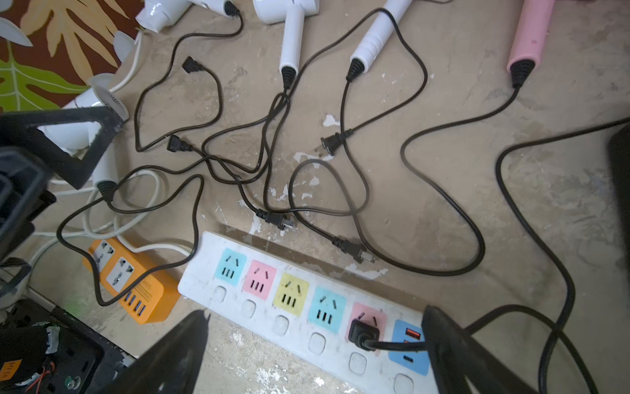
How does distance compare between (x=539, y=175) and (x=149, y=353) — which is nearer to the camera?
(x=149, y=353)

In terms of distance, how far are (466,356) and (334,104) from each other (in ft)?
1.120

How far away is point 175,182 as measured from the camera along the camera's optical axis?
374 millimetres

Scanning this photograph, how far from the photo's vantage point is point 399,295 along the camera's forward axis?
0.814 ft

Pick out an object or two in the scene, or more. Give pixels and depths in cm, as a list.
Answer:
- white power strip [272,307]: 24.4 cm

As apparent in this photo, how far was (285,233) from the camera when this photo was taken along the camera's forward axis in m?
0.302

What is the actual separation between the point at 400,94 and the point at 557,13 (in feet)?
0.824

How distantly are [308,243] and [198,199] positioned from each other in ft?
0.585

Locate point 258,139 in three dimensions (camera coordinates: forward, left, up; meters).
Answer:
(0.366, 0.091, 0.088)

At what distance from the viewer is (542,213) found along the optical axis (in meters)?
0.244

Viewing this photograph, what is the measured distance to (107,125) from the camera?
7.28 inches

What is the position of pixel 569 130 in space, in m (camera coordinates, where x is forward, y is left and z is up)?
(0.267, -0.311, 0.074)

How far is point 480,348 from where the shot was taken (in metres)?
0.070

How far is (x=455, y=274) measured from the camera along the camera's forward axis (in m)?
0.240

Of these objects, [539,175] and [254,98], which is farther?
[254,98]

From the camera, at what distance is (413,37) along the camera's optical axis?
36.7 cm

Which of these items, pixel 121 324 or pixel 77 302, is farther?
pixel 77 302

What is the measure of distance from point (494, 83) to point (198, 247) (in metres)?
0.456
